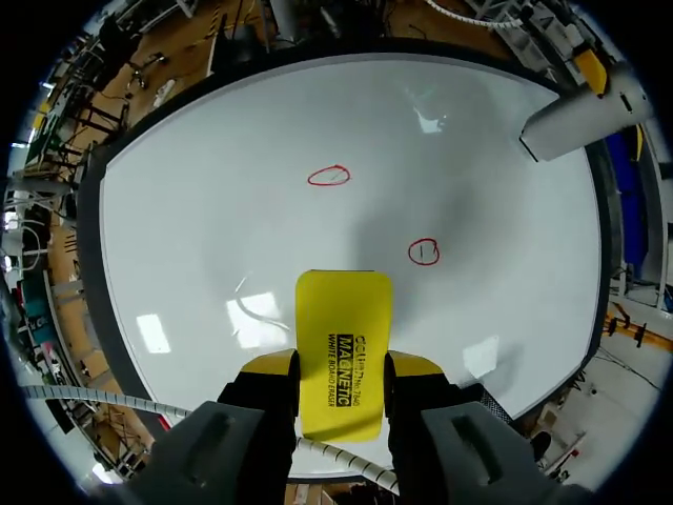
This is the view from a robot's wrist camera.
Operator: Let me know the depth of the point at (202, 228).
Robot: 19.7 cm
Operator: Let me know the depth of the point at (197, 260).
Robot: 20.0 cm
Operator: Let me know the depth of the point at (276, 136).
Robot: 19.0 cm
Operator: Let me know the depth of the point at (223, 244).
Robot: 19.9 cm
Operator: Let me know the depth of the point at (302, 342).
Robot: 10.3 cm
